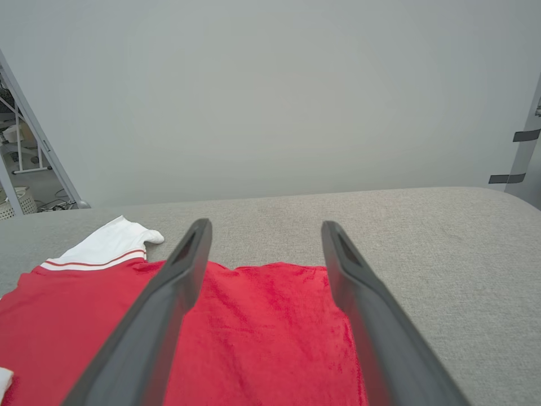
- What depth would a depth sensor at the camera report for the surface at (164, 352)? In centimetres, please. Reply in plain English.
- The camera sees the surface at (164, 352) at a depth of 6.6 centimetres.
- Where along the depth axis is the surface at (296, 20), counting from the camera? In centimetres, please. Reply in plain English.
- From the viewpoint of this photo, the surface at (296, 20) is 50.9 centimetres away.
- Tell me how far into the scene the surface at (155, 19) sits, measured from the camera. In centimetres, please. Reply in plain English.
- Seen from the camera, the surface at (155, 19) lies at a depth of 54.7 centimetres.
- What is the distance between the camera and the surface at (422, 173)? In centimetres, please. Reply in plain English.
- The distance between the lens and the surface at (422, 173) is 62.4 centimetres.
